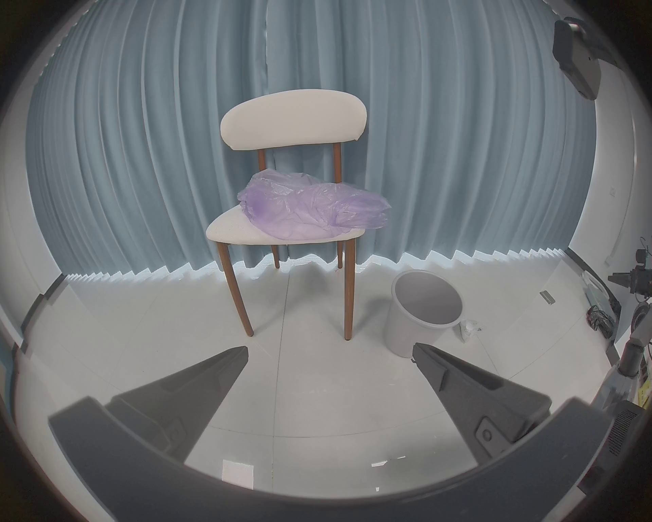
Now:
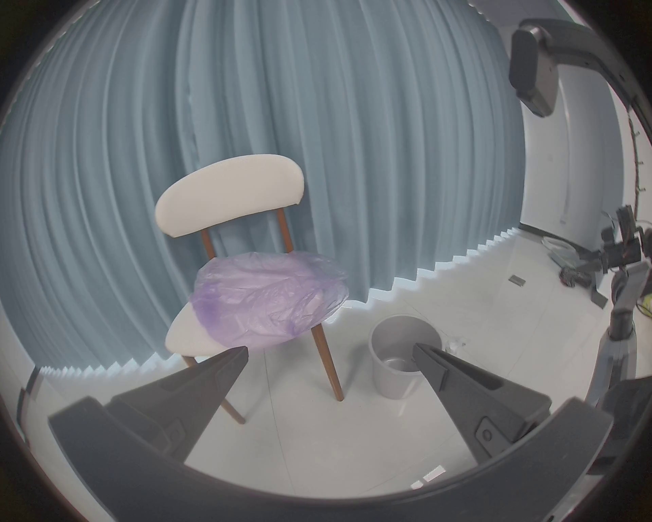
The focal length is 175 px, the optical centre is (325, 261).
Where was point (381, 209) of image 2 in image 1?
[435, 172]
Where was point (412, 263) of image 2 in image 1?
[453, 239]
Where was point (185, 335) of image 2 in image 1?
[225, 225]
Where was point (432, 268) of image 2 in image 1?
[470, 254]
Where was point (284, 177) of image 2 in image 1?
[348, 113]
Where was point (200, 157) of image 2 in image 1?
[269, 85]
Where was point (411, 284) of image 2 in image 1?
[445, 261]
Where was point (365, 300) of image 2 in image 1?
[396, 260]
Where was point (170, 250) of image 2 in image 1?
[226, 164]
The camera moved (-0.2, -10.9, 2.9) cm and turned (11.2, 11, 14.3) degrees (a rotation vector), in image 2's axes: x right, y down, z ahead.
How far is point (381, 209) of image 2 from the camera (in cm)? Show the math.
Same point in image 1: (435, 172)
Lens distortion: too large to triangulate
Depth ≈ 79.8 cm
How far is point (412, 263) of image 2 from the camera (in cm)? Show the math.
Same point in image 1: (453, 239)
Lens distortion: too large to triangulate
Depth ≈ 98.8 cm
